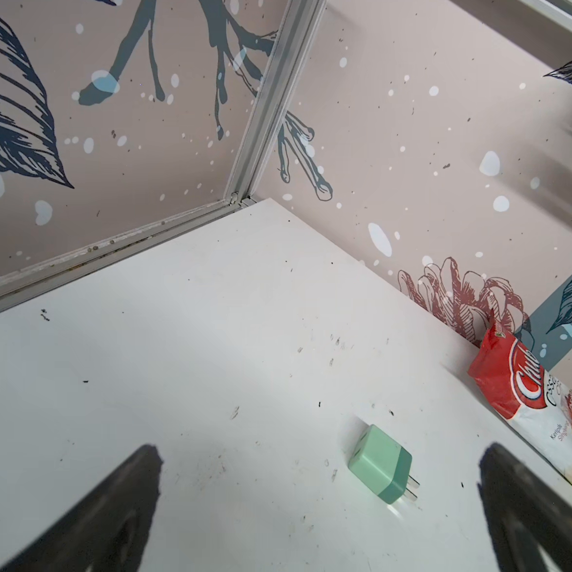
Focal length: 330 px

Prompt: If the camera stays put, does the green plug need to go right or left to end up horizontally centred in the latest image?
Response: left

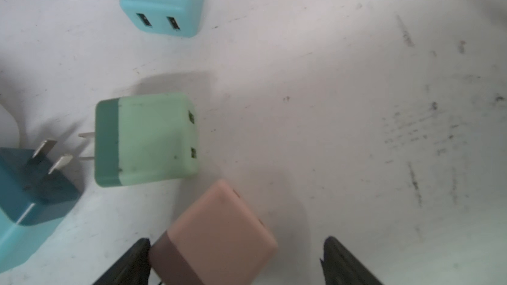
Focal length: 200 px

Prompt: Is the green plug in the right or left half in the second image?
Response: left

